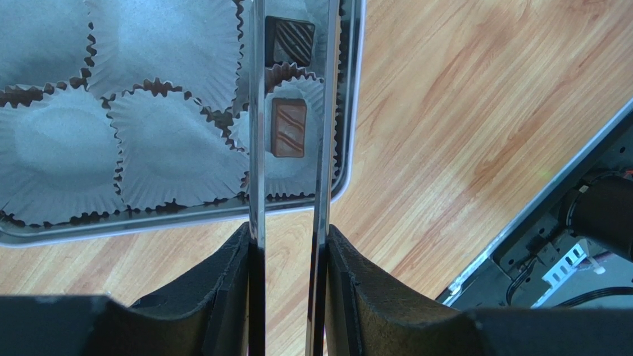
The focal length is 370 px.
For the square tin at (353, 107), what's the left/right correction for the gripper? 3.2 cm to the right
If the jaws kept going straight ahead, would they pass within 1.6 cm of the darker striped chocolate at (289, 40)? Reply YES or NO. NO
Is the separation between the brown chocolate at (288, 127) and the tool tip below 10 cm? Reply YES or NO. YES
